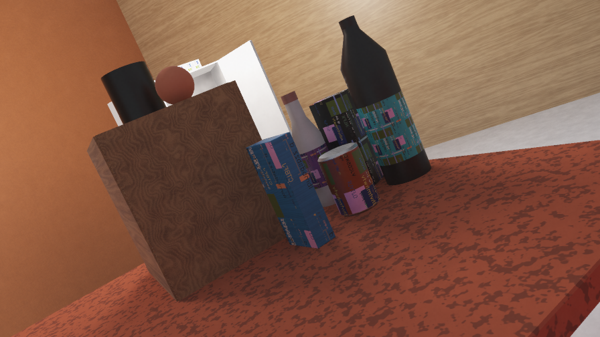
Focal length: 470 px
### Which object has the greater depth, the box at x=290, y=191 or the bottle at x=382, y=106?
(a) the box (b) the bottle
b

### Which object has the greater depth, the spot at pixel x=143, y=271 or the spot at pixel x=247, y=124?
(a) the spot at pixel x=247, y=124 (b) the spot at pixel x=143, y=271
b

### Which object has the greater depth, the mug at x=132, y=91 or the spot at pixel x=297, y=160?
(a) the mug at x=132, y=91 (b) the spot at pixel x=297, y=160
a

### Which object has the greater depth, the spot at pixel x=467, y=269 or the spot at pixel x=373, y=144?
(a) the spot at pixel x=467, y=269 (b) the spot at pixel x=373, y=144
b

